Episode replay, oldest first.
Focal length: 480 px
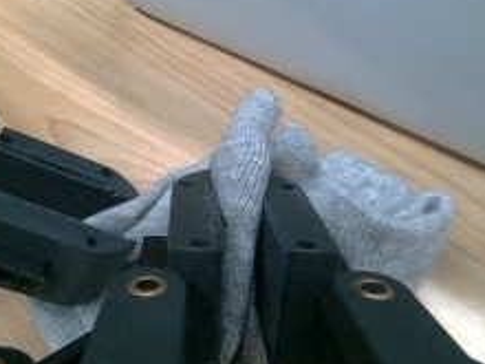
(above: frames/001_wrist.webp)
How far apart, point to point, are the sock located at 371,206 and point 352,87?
5.9 centimetres

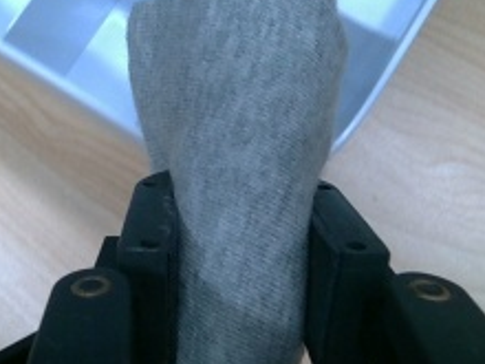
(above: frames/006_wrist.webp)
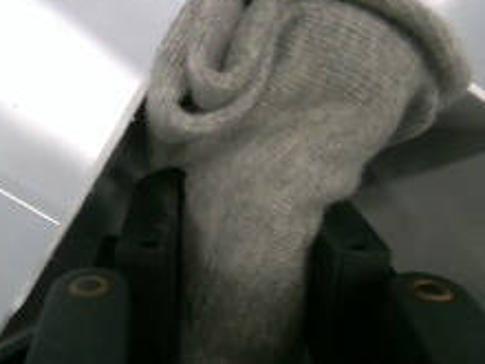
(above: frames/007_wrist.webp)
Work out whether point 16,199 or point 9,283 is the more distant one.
point 16,199

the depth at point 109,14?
12.2 centimetres

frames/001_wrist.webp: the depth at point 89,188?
11.6 centimetres

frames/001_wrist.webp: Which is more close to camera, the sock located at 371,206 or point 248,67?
the sock located at 371,206

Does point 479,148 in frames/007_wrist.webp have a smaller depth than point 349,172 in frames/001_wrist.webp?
yes

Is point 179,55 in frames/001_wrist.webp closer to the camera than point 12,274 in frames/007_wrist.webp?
no

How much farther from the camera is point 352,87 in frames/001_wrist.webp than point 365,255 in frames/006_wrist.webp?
9.0 centimetres

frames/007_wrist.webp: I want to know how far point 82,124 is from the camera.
12.5 centimetres

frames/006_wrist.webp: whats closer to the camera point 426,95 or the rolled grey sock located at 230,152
the rolled grey sock located at 230,152

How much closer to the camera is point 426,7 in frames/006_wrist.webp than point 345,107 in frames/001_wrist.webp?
2.4 centimetres

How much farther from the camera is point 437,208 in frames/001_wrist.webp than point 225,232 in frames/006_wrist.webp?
3.8 centimetres

